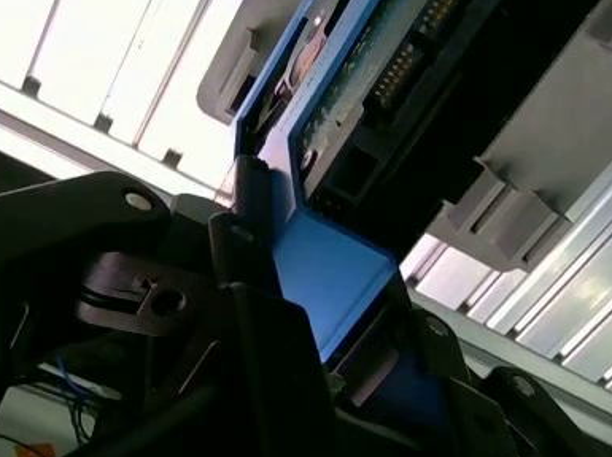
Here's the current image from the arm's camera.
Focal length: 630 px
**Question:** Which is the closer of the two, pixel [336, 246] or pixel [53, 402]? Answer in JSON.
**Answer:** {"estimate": "pixel [336, 246]"}

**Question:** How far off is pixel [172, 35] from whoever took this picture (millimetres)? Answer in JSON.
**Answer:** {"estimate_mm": 310}

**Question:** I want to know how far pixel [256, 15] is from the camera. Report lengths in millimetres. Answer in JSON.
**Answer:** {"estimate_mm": 303}

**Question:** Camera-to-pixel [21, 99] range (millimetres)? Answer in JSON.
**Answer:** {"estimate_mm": 318}

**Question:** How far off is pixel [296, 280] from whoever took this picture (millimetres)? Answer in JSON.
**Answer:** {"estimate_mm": 131}

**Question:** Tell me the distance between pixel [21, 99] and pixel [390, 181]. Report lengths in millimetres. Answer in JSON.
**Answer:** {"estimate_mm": 258}

